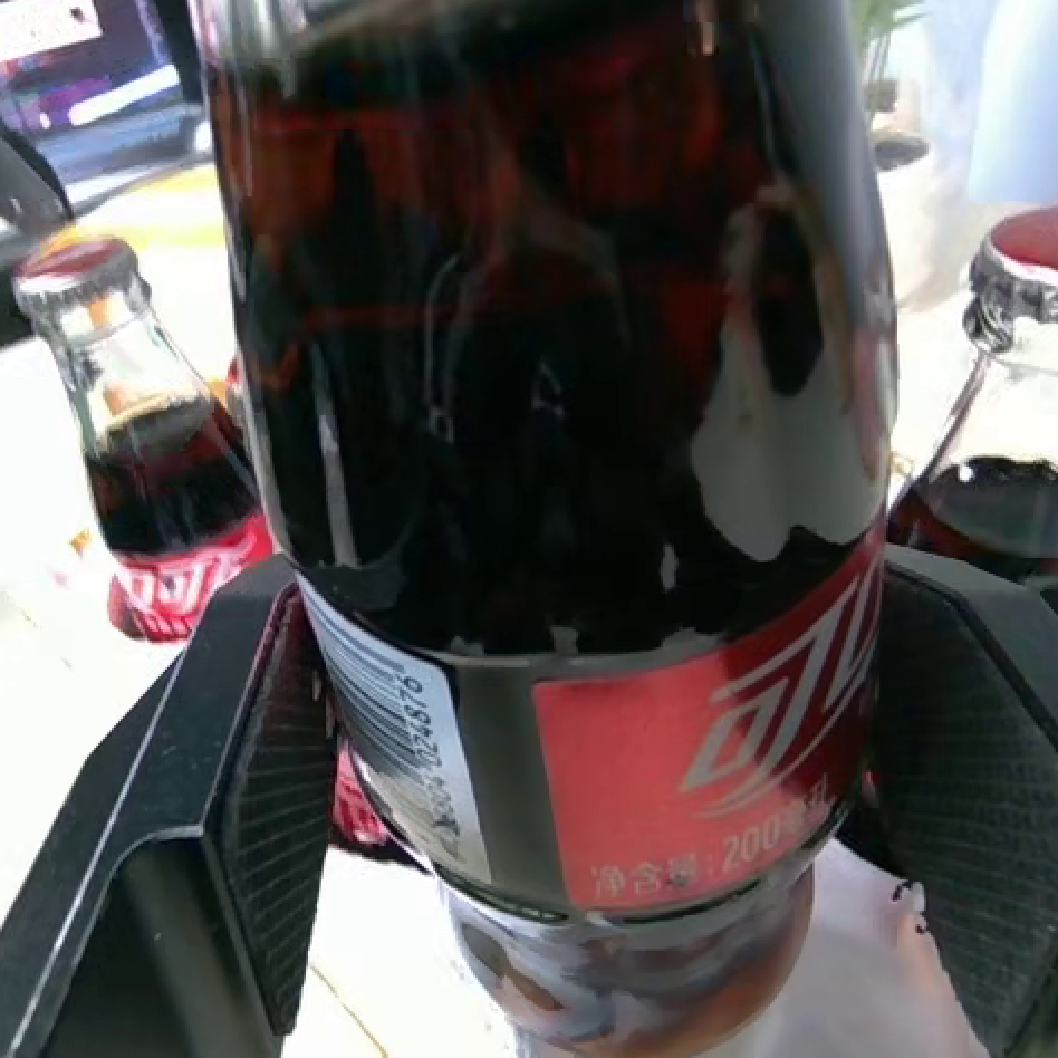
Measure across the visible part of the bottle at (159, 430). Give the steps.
Physical size ~ 3.7 cm
Endpoints: (83, 454), (226, 411)
Size in the image = sqrt((226 - 83)**2 + (454 - 411)**2) = 149 px
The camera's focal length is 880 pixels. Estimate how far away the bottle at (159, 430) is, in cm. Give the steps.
Depth = focal length * physical size / size in the image = 880 * 3.7 / 149 = 21.9 cm
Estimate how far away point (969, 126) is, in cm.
51.4
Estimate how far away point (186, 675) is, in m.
0.071
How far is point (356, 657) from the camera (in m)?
0.066
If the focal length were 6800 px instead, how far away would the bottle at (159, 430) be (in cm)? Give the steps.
Depth = focal length * physical size / size in the image = 6800 * 3.7 / 149 = 168.9 cm
